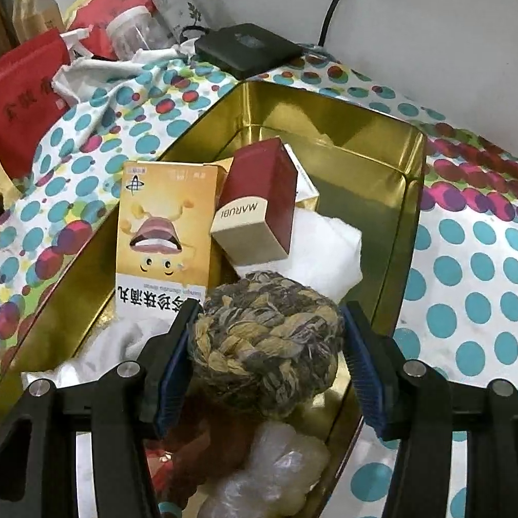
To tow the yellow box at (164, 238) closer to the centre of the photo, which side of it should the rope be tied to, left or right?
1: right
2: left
1

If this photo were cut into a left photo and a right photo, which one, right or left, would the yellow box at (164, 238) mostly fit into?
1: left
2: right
1

